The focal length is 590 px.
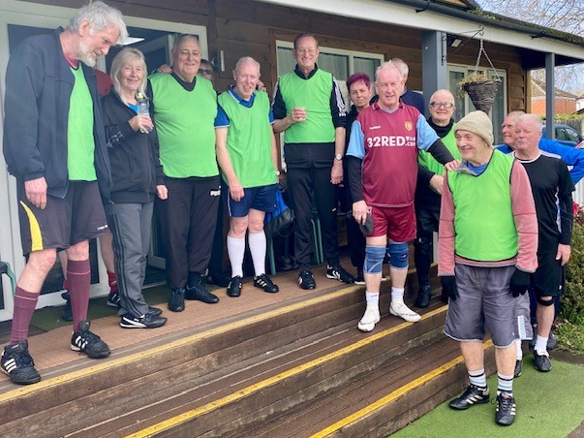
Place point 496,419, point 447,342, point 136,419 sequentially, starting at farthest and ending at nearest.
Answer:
point 447,342
point 496,419
point 136,419

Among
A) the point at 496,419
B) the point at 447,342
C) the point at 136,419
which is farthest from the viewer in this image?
the point at 447,342

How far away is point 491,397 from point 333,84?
2197 mm

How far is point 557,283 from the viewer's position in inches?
141

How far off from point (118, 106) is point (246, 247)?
6.80ft

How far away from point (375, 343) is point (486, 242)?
956 millimetres

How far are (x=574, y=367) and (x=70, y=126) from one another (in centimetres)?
345

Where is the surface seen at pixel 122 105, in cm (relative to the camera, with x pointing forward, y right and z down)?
(308, -89, -60)

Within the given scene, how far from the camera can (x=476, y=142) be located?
2896 millimetres

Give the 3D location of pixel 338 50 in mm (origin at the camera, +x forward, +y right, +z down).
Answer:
(5744, 455, -1646)

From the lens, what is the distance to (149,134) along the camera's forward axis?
10.6ft

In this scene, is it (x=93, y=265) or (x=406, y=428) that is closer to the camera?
(x=406, y=428)

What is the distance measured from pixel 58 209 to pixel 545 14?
19908mm

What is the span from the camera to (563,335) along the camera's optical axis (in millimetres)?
4474

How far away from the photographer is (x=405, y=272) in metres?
3.81

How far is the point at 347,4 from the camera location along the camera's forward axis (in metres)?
4.03

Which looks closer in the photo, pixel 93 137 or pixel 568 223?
pixel 93 137

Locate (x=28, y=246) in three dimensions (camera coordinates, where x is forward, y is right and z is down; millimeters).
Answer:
(2480, -1112, 117)

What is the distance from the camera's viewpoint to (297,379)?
302 centimetres

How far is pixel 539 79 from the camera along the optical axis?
29217 millimetres

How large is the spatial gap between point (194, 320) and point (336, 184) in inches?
53.8

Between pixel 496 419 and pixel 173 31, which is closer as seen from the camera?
pixel 496 419

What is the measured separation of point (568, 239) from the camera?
3536 millimetres
